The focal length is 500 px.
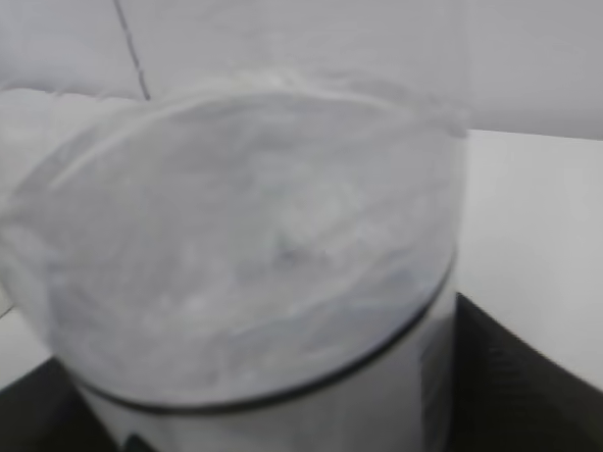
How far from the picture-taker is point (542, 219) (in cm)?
27.3

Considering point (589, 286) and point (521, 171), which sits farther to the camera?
point (521, 171)

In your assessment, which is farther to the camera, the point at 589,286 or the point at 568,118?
the point at 568,118

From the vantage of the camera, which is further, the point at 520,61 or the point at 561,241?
the point at 520,61

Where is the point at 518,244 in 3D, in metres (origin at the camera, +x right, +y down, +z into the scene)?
(0.112, 0.009, 0.261)

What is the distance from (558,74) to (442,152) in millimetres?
90

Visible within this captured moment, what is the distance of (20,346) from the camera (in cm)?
26.1

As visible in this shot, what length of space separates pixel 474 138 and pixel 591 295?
0.16 metres

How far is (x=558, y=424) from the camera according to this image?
6.8 cm

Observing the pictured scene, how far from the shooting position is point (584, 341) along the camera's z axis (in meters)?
0.21

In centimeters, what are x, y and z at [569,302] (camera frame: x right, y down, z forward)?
(11.8, 3.4, 22.5)

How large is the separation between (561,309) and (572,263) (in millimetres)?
32

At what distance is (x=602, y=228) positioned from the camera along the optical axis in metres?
0.26

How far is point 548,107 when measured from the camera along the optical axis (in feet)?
1.14

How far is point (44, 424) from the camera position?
0.223 ft

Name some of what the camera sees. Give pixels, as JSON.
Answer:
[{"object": "bottle", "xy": [262, 285]}]

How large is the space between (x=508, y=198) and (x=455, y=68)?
0.11 m

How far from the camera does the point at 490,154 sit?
33.5 centimetres
